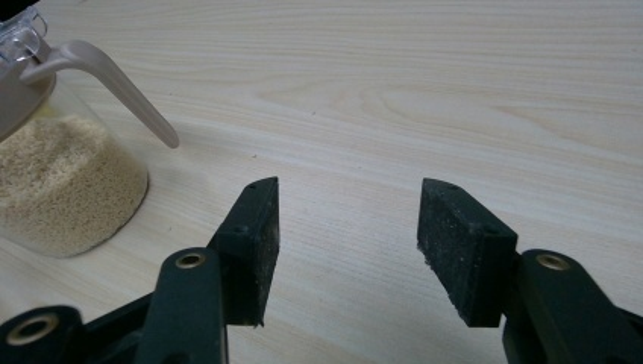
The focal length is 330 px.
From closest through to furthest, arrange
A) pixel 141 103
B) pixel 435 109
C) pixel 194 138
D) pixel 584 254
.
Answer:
pixel 584 254
pixel 141 103
pixel 435 109
pixel 194 138

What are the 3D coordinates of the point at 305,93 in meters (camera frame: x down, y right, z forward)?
(-0.063, -0.011, 0.236)

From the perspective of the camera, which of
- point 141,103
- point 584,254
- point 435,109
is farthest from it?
point 435,109

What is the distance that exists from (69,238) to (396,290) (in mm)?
174

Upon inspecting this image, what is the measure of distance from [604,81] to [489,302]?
18.9cm

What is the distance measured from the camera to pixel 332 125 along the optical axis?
0.21m

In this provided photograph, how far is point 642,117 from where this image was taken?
16.8cm

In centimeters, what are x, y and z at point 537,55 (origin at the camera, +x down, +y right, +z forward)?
(-8.1, 14.0, 21.1)

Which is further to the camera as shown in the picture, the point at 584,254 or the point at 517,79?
the point at 517,79

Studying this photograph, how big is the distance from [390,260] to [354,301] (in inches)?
0.98

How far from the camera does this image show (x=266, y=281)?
0.08m

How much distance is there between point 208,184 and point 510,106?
18.5 cm

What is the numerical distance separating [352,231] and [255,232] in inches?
3.85

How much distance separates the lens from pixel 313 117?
0.22 m

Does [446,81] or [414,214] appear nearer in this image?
[414,214]

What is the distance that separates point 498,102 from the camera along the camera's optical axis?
19.4 centimetres

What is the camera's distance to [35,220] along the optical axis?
0.16m

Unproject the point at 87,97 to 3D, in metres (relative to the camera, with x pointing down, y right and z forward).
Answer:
(-0.077, -0.213, 0.299)

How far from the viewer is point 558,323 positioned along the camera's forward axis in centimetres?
5.1

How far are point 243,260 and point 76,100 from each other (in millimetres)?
164

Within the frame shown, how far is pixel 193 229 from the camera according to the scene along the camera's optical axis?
18.5 cm

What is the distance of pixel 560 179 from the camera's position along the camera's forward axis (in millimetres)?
157
